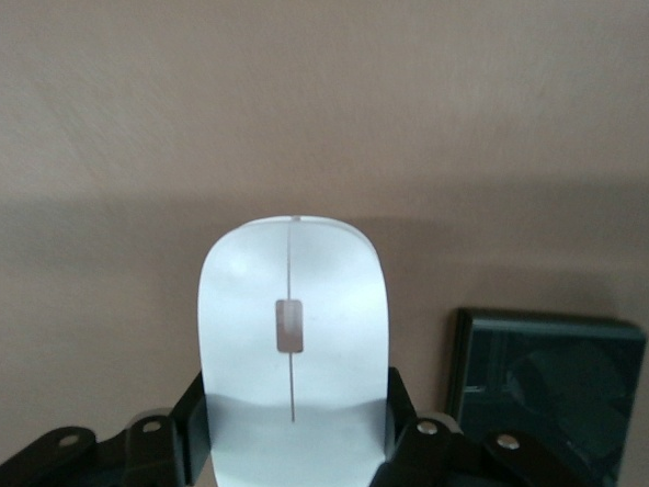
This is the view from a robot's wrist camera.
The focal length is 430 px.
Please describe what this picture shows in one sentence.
A white computer mouse is positioned between the black jaws of a gripper above a plain brownish surface, with a dark, glossy, flat-sided object to the right.
Compute the depth of pixel 246,165 in camera coordinates. [inches] Answer in a sentence.
Pixel 246,165 is at a depth of 6.7 inches.
What's the spatial distance between pixel 503,376 and pixel 45,52? [inches] Answer in a sentence.
Taking depth into account, pixel 503,376 and pixel 45,52 are 8.7 inches apart.
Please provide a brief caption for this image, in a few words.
White computer mouse between gripper jaws
Is the mouse @ 291,347 nearer to the point the photo was taken from than pixel 201,221? Answer yes or no.
yes
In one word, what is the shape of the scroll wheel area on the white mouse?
Rectangular
